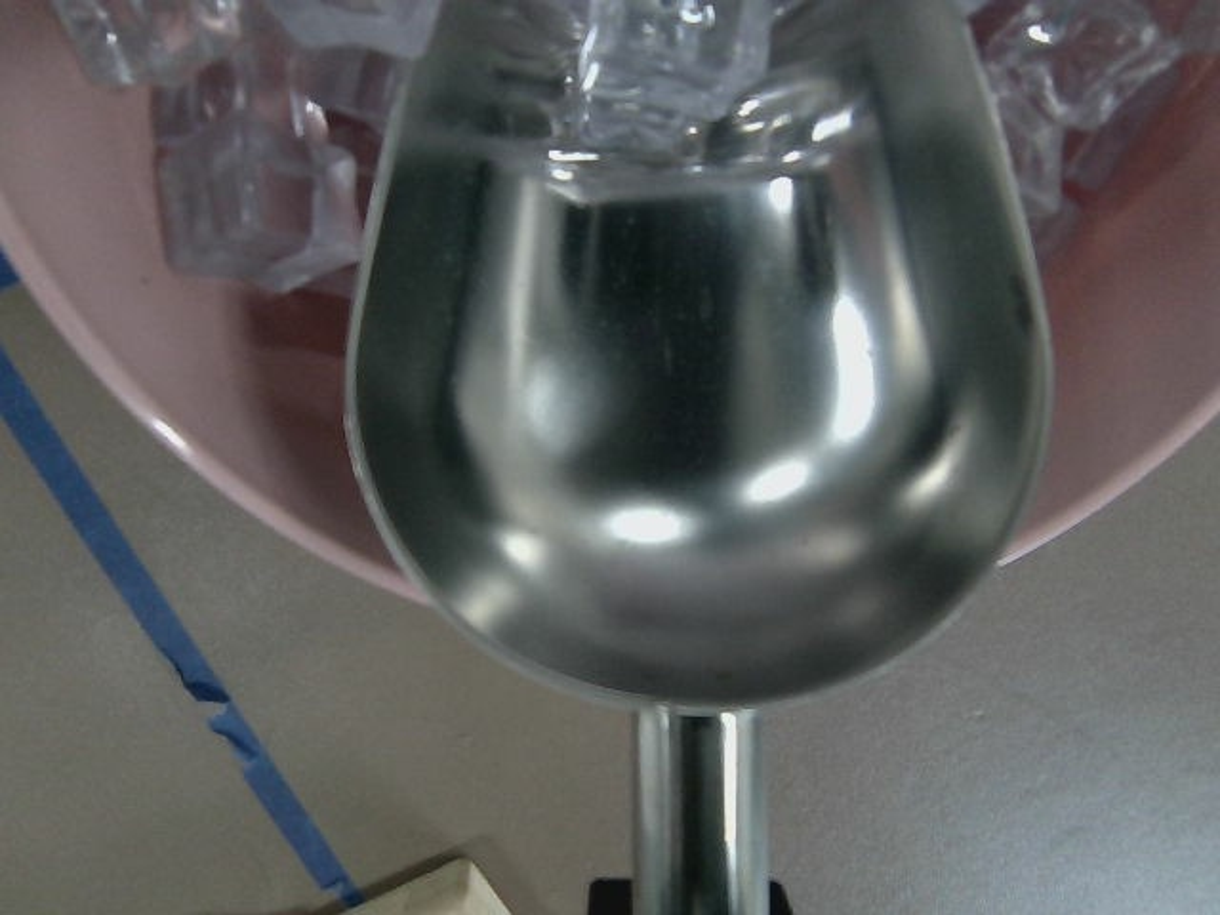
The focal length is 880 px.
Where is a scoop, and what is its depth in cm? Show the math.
Location: (696, 429)
Endpoints: (355, 461), (1040, 455)
Span in pixels = √((1040 - 355)² + (461 - 455)²) = 685 px
True span ≈ 10.5 cm
Distance from the camera = focal length × true span / span in pixels = 880 × 10.5 / 685 = 13.5 cm
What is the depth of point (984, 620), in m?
0.258
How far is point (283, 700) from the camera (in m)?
0.251
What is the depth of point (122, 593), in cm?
23.7
